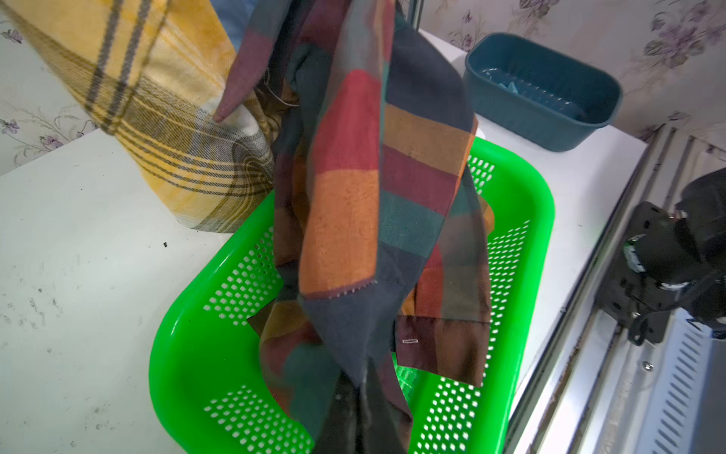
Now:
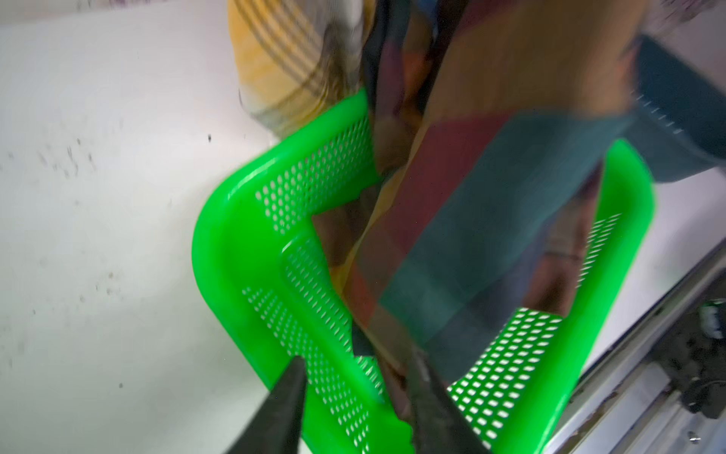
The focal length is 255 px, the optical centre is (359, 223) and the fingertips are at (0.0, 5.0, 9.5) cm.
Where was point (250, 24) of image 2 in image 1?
[162, 178]
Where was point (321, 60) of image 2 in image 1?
[237, 173]
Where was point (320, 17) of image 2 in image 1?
[222, 148]
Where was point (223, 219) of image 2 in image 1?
[174, 345]
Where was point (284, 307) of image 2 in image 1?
[259, 396]
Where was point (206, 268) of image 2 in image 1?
[165, 400]
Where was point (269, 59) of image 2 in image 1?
[189, 191]
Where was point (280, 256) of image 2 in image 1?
[248, 346]
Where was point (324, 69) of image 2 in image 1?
[242, 176]
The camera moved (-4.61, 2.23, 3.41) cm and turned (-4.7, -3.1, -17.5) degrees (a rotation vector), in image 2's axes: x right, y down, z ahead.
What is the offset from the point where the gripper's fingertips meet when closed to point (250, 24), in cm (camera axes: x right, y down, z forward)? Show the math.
In image 1: (162, 178)
Lens distortion: small, but non-square pixels can throw off triangulation
Estimated depth ~ 14.2 cm
Right of the camera ~ -6.1 cm
Down from the camera ~ -10.4 cm
Offset = (right, down, depth) - fingertips = (-6.1, -10.4, 14.2) - (0.0, 5.0, 9.5) = (-6.1, -15.4, 4.7) cm
Between the fingers? no
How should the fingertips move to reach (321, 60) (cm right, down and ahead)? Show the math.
In image 1: (237, 173)
Lens distortion: small, but non-square pixels can throw off triangulation
Estimated depth ~ 17.1 cm
Right of the camera ~ -2.5 cm
Down from the camera ~ -10.3 cm
Offset = (right, down, depth) - fingertips = (-2.5, -10.3, 17.1) - (0.0, 5.0, 9.5) = (-2.5, -15.3, 7.6) cm
Between the fingers? no
